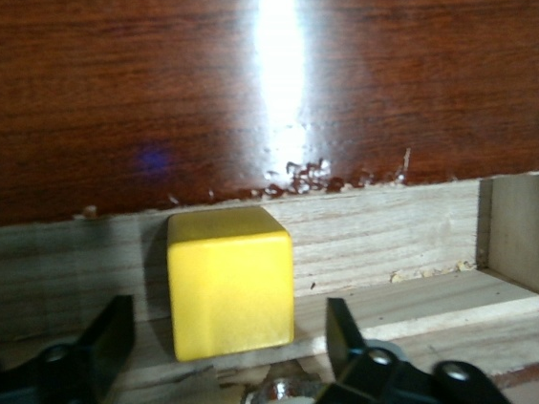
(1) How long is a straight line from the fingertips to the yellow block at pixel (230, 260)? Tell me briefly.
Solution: The yellow block at pixel (230, 260) lies roughly 3.2 centimetres from the fingertips.
